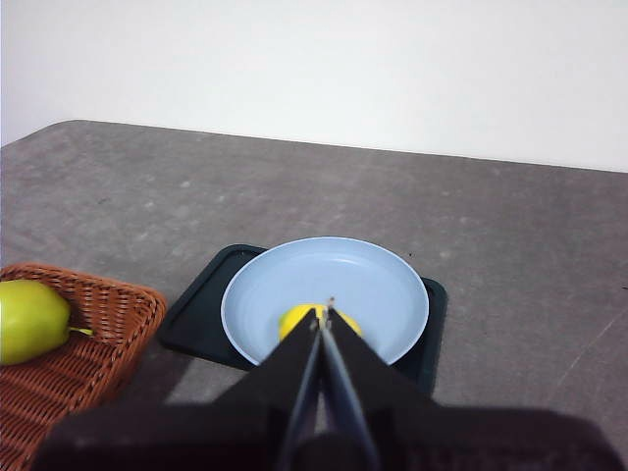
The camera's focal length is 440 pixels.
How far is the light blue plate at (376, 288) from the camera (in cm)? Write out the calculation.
Actual size ≈ 19.7 cm
Edges: (222, 300), (427, 300)
Size in pixels = 427 - 222 = 205 px
Distance = focal length × actual size / size in pixels = 440 × 19.7 / 205 = 42.3 cm
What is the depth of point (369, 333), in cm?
42.2
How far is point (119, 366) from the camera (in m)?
0.35
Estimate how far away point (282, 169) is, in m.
0.73
